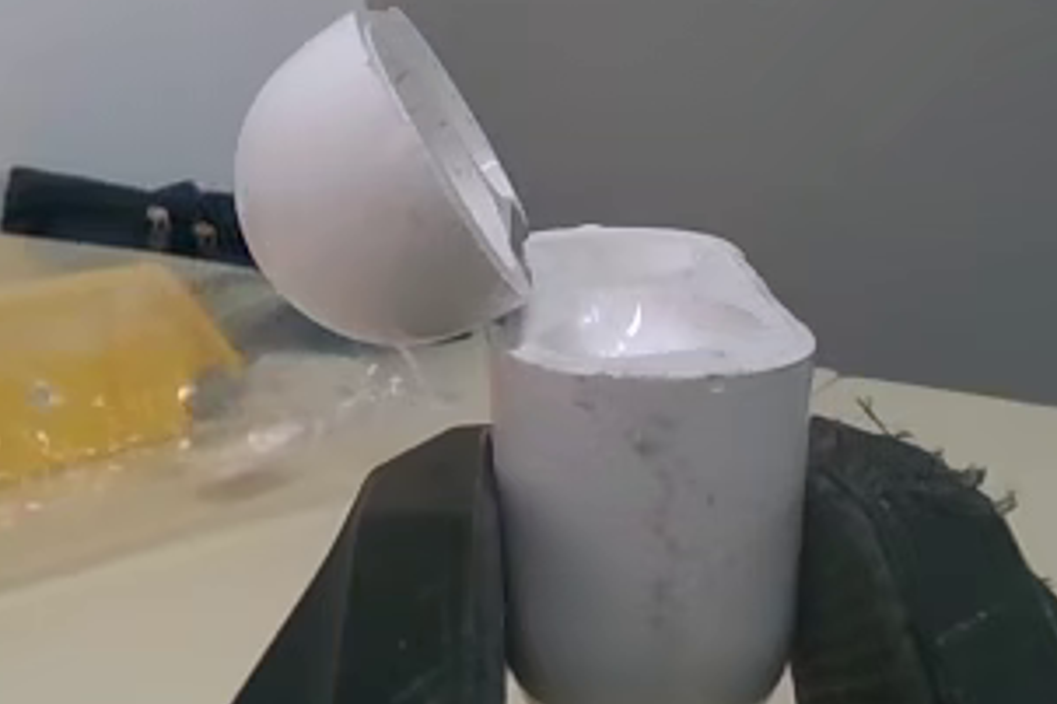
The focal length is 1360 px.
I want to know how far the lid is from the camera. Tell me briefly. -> The camera sees the lid at a depth of 8.6 centimetres.
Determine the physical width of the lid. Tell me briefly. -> For the lid, the width is 1.7 centimetres.
